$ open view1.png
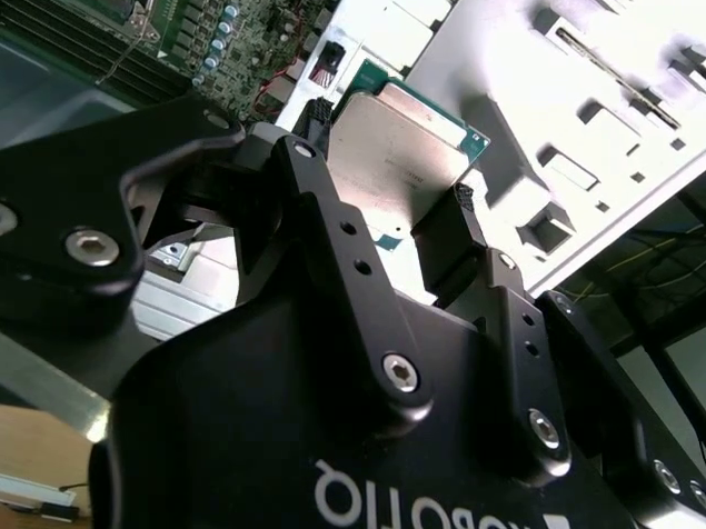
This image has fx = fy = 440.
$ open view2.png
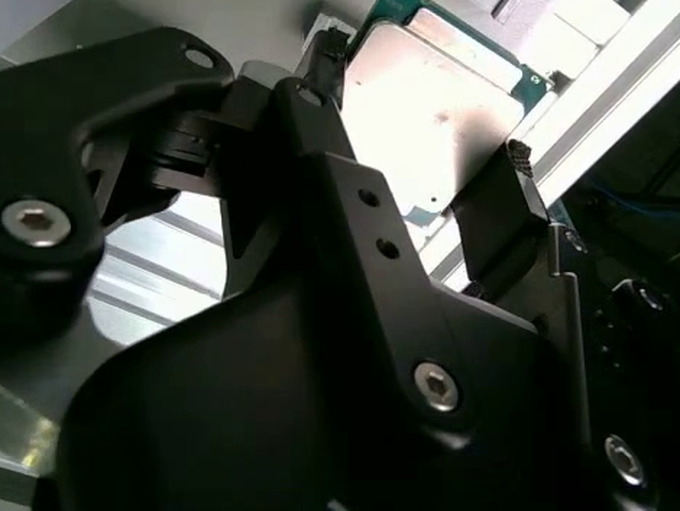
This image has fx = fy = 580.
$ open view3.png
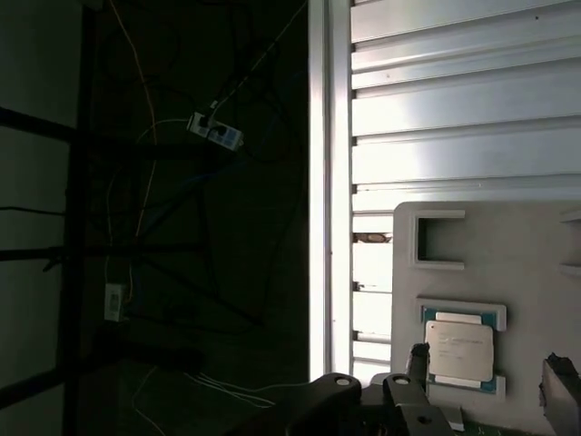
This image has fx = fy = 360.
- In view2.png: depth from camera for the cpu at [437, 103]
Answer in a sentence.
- That's 14.6 cm.
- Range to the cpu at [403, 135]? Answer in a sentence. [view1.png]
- It's roughly 14.6 cm from the lens.
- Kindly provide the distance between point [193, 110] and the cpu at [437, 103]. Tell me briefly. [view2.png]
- Straight line: 6.7 cm.
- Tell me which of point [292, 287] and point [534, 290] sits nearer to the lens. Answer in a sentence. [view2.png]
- That would be point [292, 287].
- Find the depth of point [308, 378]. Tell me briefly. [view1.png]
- 7.1 cm.
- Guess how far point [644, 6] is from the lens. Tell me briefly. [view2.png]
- Close to 21.1 cm.
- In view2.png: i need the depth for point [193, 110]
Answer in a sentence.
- The camera is 10.6 cm from point [193, 110].
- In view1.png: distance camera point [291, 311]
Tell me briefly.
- Somewhere near 7.9 cm.
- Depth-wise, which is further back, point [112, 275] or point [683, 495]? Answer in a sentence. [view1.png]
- Point [683, 495] sits farther back.
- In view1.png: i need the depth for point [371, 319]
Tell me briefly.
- 7.4 cm.
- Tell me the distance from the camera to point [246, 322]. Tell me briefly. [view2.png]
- 7.4 cm.
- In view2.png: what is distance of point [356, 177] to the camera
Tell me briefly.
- Roughly 9.5 cm from the viewpoint.
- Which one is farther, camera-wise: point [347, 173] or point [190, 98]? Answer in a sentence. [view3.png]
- It would be point [190, 98].
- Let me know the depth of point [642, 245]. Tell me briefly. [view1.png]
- 149.2 cm from the camera.
